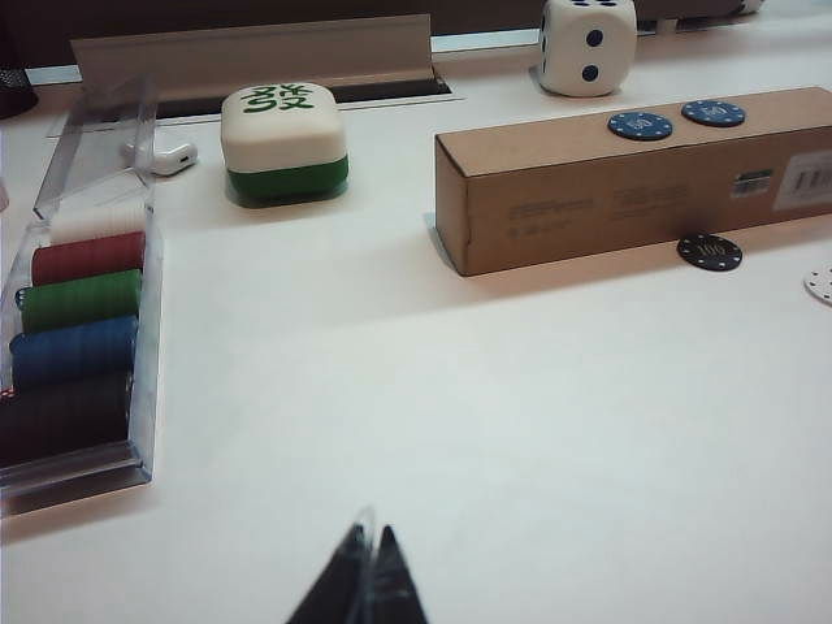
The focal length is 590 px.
Q: Is the green-and-white mahjong block more than 2 inches in width? Write 1 for yes and 0 for no.
A: 1
Q: distance from camera to the green-and-white mahjong block?
A: Approximately 16.1 inches
Q: Need the closer of the black poker chip and the big die to the camera.
A: The black poker chip
